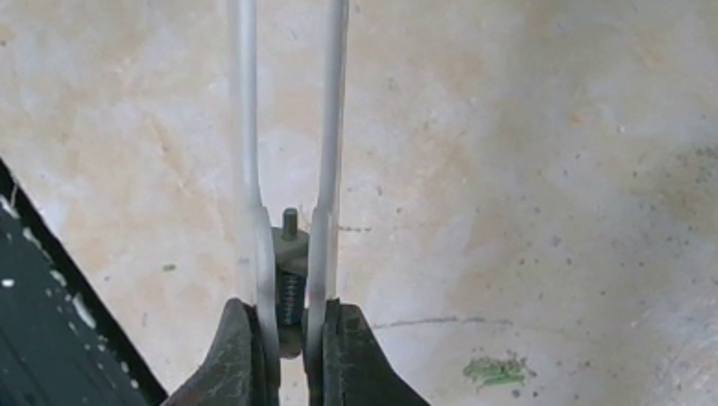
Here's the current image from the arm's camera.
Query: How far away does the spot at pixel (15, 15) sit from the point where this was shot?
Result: Close to 32.3 centimeters.
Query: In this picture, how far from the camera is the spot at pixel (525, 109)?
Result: About 26.3 centimeters.
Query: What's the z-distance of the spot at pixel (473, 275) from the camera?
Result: Roughly 27.2 centimeters from the viewpoint.
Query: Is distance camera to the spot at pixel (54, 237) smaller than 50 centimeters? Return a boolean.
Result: True
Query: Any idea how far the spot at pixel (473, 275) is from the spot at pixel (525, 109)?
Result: Around 5.8 centimeters, point to point.
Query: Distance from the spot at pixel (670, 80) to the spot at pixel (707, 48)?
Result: About 1.4 centimeters, straight-line.
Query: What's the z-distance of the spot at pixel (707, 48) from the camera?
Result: Looks like 24.5 centimeters.
